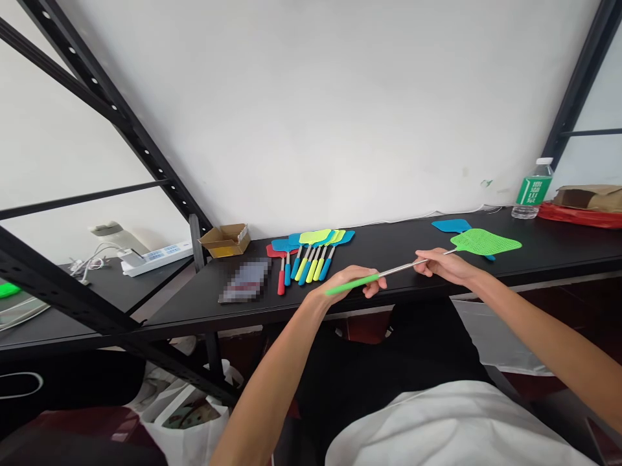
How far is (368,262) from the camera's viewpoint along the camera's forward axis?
1.715 feet

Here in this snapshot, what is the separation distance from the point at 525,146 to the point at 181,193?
1.078 metres

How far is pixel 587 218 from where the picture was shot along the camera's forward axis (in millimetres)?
401

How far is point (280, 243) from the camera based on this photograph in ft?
2.282

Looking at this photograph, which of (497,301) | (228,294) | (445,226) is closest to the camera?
(497,301)

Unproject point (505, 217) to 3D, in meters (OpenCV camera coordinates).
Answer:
(0.639, -0.069, 0.565)

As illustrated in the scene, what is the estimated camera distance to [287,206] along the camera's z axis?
709 mm

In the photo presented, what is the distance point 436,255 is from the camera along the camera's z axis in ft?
1.085

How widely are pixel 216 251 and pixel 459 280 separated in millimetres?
643

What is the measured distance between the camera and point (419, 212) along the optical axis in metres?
0.669

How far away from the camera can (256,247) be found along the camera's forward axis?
0.724m

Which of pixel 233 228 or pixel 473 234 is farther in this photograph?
pixel 233 228

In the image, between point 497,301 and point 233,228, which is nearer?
point 497,301

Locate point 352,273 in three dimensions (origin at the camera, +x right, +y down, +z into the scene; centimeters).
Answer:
(6.8, 8.8, 33.3)

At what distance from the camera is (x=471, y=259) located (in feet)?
1.352

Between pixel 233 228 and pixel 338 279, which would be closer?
pixel 338 279

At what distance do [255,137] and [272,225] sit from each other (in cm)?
34.7

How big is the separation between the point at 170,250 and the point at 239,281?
382 mm

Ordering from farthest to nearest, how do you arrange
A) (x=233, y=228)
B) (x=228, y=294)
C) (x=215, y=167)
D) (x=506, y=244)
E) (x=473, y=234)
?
1. (x=233, y=228)
2. (x=215, y=167)
3. (x=228, y=294)
4. (x=473, y=234)
5. (x=506, y=244)

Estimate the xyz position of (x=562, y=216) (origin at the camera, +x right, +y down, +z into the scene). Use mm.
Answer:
(717, -65, 456)

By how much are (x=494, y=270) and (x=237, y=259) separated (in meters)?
0.659

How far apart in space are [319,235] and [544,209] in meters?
0.710

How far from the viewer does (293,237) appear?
2.362 ft
